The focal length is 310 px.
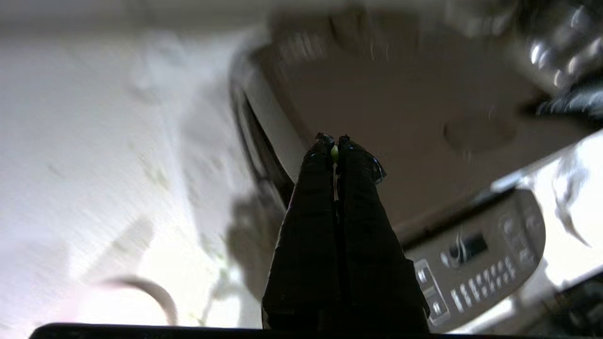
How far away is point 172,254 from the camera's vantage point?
1.332ft

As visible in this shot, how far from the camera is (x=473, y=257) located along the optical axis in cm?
28.6

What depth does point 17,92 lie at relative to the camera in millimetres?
453

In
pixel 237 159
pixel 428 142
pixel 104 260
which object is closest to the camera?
pixel 428 142

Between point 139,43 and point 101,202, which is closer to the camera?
point 101,202

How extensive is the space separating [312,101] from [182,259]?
0.270 m

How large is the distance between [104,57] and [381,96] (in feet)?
1.541

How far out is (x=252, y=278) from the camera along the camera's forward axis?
413mm

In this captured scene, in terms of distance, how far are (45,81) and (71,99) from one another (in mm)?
53

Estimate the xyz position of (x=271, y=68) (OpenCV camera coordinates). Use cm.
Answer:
(-3.6, -11.5, 33.2)

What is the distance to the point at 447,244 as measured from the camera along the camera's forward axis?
28.2 cm

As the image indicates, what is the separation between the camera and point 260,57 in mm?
340

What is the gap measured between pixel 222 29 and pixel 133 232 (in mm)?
387

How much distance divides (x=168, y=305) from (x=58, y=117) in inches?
12.94

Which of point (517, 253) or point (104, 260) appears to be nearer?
point (517, 253)

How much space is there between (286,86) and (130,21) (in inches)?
14.50

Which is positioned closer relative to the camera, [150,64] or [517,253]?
[517,253]

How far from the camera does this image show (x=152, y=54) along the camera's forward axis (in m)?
0.518

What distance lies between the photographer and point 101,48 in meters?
0.509

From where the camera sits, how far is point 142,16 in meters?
0.507

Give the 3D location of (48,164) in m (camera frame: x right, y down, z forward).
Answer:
(-0.358, -0.014, 0.420)

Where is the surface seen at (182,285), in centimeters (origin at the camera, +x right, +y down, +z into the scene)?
(-15.7, 14.4, 39.2)

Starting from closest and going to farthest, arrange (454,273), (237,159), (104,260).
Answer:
(454,273) < (104,260) < (237,159)
